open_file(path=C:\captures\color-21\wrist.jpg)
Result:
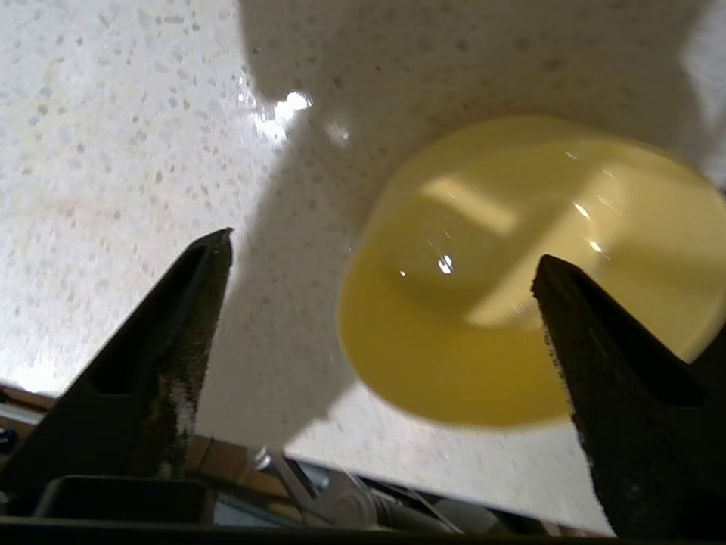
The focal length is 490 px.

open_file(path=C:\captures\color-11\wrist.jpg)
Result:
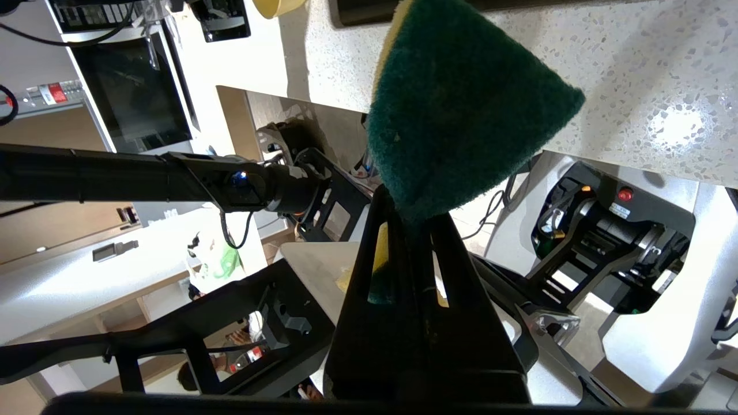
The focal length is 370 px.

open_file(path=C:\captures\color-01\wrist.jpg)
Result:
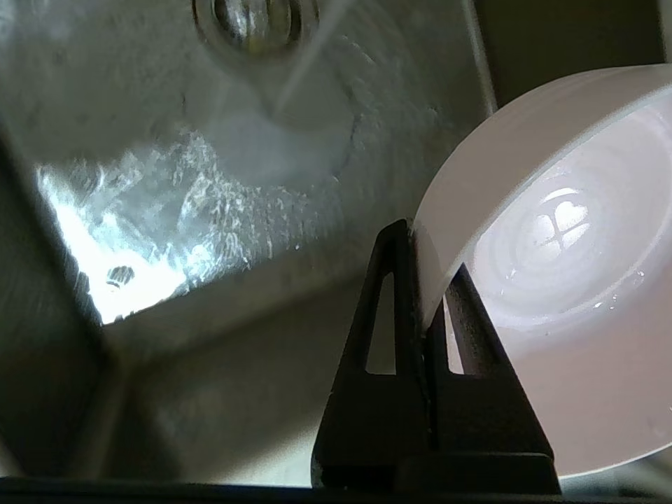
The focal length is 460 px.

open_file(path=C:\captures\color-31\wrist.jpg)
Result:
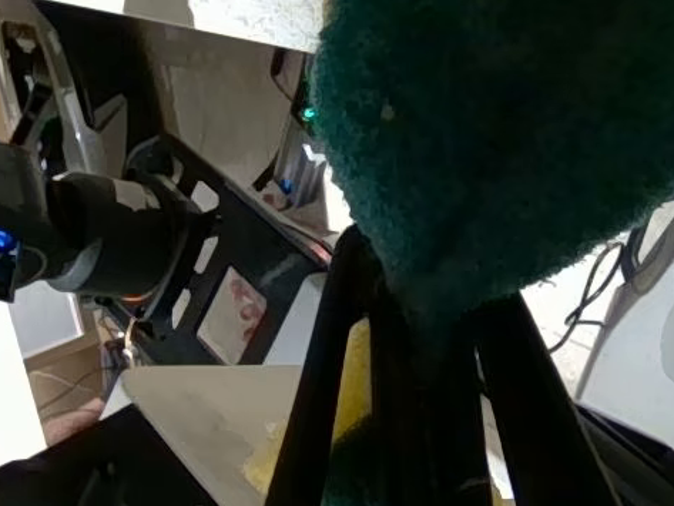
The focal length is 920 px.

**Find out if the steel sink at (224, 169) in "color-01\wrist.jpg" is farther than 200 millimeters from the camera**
yes

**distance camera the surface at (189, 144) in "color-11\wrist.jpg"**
roughly 1421 millimeters

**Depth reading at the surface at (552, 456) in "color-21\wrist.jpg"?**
roughly 319 millimeters

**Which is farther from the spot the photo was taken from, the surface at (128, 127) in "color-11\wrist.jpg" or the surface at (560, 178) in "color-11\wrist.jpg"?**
the surface at (128, 127) in "color-11\wrist.jpg"

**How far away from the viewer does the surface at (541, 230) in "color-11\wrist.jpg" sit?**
roughly 1055 millimeters

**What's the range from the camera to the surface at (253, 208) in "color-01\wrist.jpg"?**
roughly 463 millimeters

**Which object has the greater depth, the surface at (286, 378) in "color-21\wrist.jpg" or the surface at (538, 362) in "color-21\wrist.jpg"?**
the surface at (286, 378) in "color-21\wrist.jpg"

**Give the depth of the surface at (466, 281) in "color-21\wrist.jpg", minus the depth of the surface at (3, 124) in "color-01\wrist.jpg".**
-174 millimeters

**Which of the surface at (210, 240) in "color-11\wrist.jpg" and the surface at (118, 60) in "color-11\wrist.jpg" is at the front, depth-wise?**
the surface at (118, 60) in "color-11\wrist.jpg"

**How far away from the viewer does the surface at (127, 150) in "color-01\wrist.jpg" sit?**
roughly 425 millimeters

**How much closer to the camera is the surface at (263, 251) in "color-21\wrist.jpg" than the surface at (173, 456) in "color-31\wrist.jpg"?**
102 millimeters

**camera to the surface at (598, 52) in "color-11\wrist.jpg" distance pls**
roughly 234 millimeters

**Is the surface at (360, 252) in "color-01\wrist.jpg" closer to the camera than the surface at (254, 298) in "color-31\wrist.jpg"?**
yes

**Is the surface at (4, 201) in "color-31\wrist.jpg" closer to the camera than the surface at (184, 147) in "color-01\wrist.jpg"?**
no

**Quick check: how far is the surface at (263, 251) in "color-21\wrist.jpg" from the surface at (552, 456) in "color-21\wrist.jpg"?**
roughly 232 millimeters

